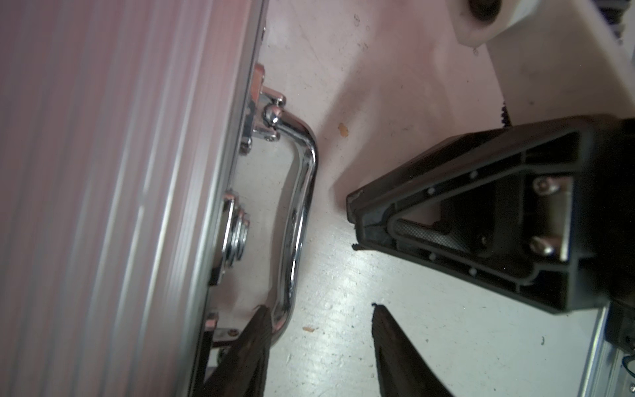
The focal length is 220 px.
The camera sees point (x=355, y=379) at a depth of 137 millimetres.
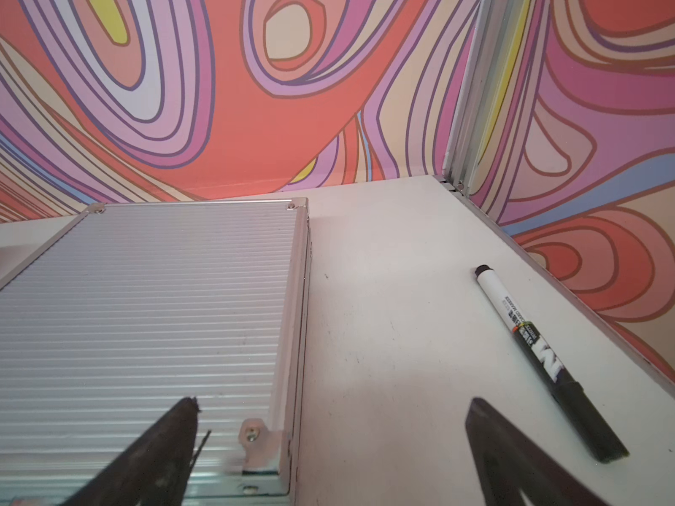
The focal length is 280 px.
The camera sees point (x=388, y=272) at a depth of 288 millimetres.
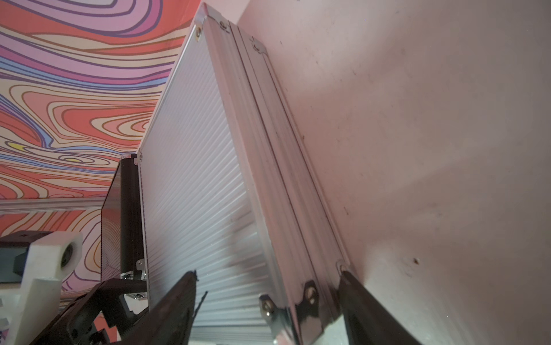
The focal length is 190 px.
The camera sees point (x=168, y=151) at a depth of 188 millimetres.
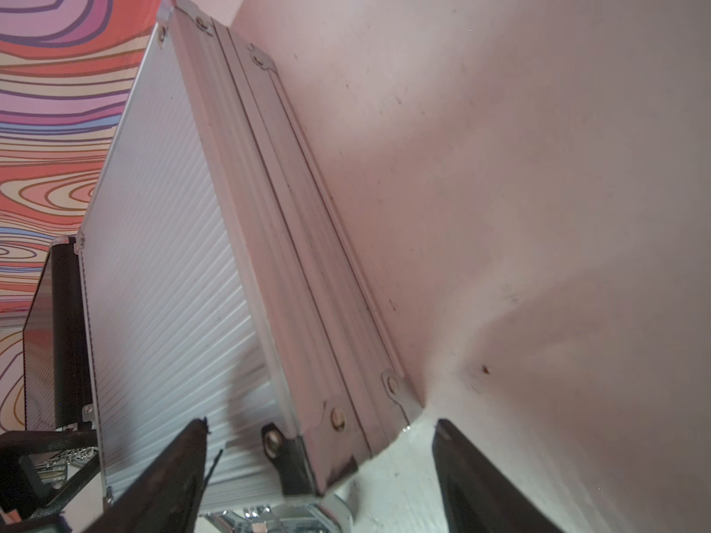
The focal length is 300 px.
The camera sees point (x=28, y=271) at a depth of 545 millimetres.
